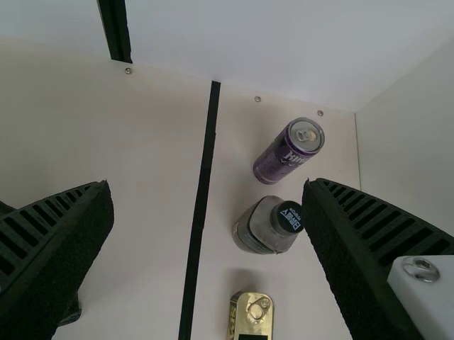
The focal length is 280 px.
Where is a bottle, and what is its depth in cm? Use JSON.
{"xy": [264, 230], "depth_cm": 34.3}
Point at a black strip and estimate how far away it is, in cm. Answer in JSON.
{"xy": [208, 134], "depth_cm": 51.6}
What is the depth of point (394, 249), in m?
0.072
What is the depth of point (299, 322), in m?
0.442
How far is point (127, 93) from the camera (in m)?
0.506
